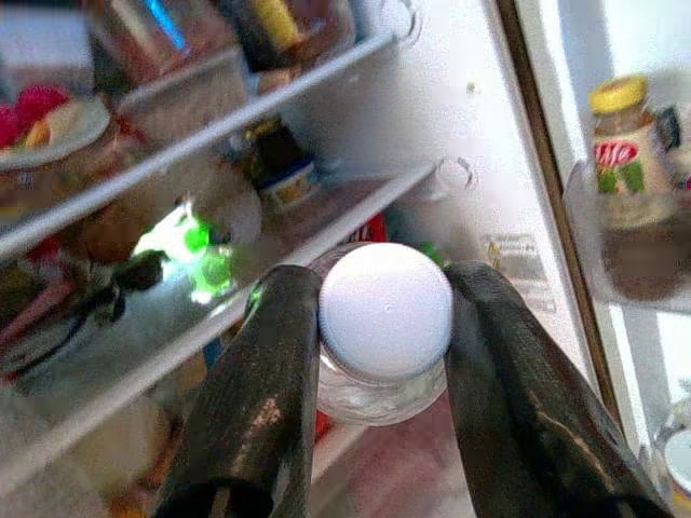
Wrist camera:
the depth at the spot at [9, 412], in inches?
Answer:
Approximately 11.6 inches.
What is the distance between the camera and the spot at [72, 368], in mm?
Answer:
About 496 millimeters.
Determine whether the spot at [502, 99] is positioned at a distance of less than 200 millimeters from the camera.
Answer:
nope
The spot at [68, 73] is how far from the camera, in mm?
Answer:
Its depth is about 385 millimeters.
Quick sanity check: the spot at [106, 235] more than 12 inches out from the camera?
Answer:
yep
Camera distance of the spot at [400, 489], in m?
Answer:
The depth is 0.582 meters.
